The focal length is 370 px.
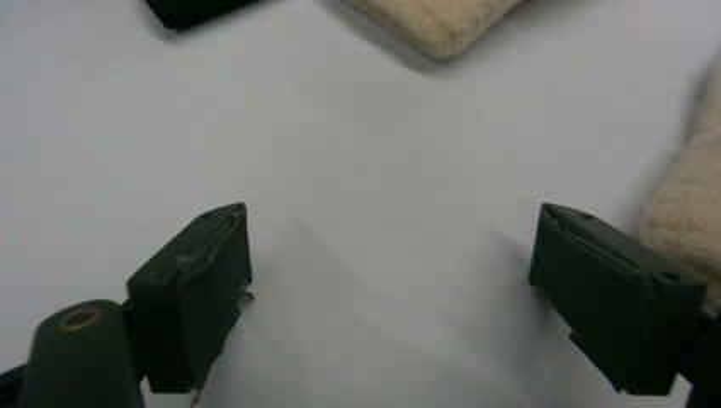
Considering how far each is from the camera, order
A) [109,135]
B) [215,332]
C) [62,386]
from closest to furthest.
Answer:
1. [62,386]
2. [215,332]
3. [109,135]

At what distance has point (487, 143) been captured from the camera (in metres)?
0.127

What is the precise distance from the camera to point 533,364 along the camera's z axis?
0.095 m

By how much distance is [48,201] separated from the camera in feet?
0.385

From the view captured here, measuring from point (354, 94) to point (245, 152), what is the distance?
0.045m

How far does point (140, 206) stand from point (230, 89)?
54 millimetres

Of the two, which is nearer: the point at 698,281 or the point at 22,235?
the point at 698,281

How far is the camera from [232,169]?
12.3cm

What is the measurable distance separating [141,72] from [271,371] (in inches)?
4.94

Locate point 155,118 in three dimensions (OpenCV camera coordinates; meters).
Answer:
(-0.074, -0.031, 0.134)

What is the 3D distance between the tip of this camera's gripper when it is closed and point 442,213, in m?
0.017

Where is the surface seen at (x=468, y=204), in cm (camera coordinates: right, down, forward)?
(3.4, 0.0, 11.6)

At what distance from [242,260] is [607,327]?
0.076 m

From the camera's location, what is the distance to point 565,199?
0.384 ft

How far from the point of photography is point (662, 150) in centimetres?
12.7

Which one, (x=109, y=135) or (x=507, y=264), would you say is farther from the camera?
(x=109, y=135)

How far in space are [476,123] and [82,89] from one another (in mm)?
150

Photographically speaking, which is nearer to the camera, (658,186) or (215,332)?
(215,332)

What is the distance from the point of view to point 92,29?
0.521 feet

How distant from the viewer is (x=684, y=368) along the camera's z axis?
60 millimetres

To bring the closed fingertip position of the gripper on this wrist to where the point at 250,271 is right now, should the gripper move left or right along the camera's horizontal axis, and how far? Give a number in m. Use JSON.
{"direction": "left", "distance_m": 0.039}

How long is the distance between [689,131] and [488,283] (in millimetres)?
97

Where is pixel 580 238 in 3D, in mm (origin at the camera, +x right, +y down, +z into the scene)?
(44, 7, 74)

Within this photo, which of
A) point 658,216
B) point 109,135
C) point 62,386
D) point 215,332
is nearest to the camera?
point 62,386

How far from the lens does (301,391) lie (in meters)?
0.092

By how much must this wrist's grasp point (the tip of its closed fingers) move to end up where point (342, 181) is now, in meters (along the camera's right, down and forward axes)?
(-0.014, -0.014, 0.008)

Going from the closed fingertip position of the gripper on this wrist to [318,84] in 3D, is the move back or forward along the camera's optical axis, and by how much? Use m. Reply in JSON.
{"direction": "forward", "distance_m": 0.028}
